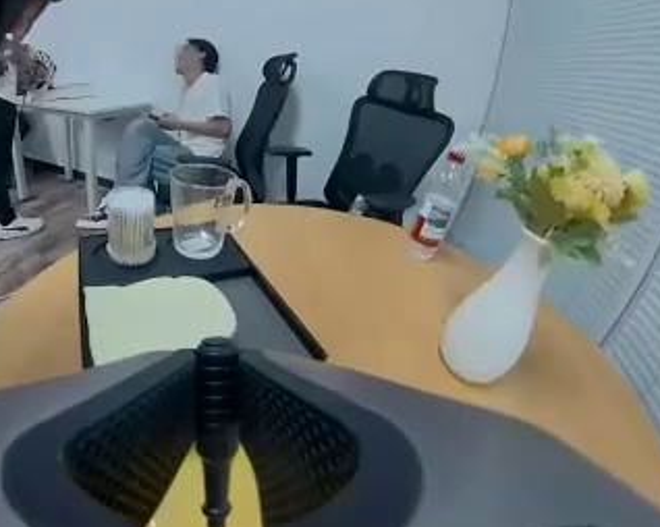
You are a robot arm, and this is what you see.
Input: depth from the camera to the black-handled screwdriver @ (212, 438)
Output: roughly 11 cm
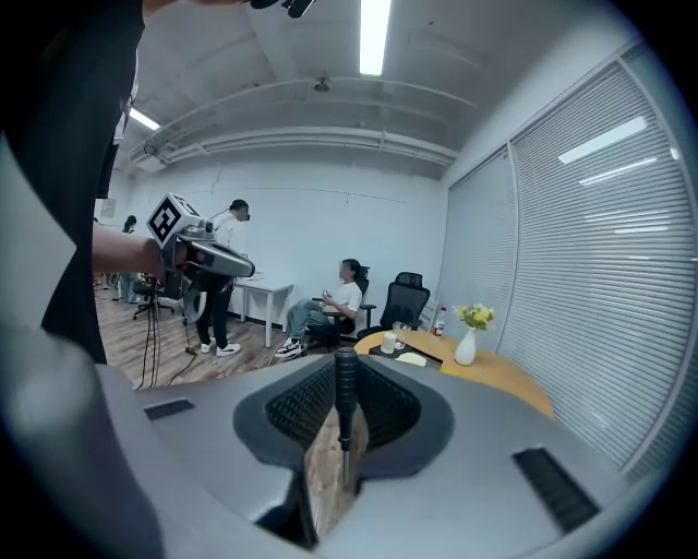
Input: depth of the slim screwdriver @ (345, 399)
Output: roughly 10 cm
